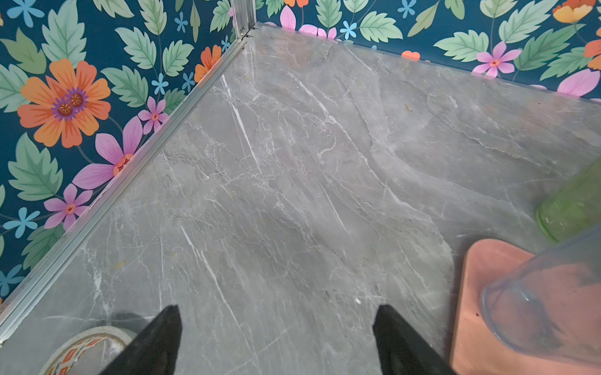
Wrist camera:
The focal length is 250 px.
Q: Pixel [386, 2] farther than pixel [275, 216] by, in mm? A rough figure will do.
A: Around 137 mm deeper.
